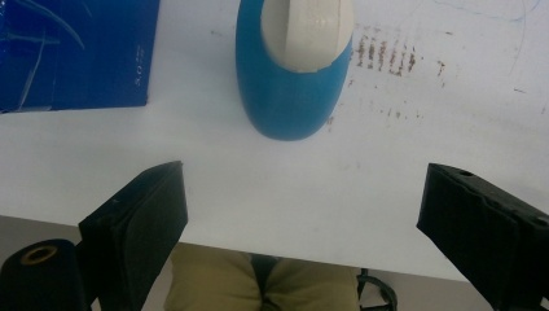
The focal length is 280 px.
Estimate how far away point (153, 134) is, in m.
0.28
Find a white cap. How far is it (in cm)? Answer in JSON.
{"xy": [307, 26], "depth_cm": 9.1}
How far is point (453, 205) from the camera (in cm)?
8.2
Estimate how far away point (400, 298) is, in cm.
109.3
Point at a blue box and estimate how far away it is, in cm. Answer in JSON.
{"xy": [77, 43], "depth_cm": 15.4}
